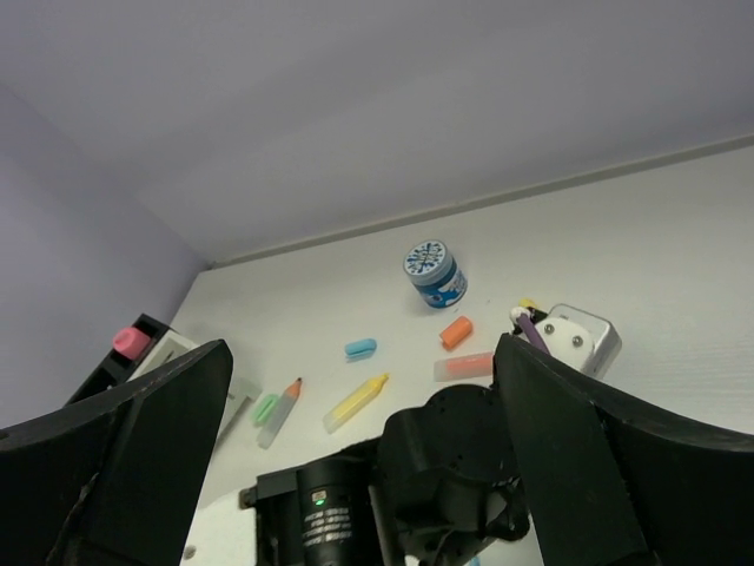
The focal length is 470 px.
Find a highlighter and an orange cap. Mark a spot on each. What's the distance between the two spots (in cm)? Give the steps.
Highlighter: at (370, 388), depth: about 59.0 cm
Orange cap: at (454, 335), depth: about 57.0 cm
Difference across the image: about 12.4 cm
Depth difference = 59.0 - 57.0 = 2.0 cm
Total distance = sqrt(difference across the image^2 + depth difference^2) = sqrt(12.4^2 + 2.0^2) = 12.6 cm
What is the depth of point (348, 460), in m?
0.27
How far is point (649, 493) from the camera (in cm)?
6.5
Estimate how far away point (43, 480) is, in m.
0.07
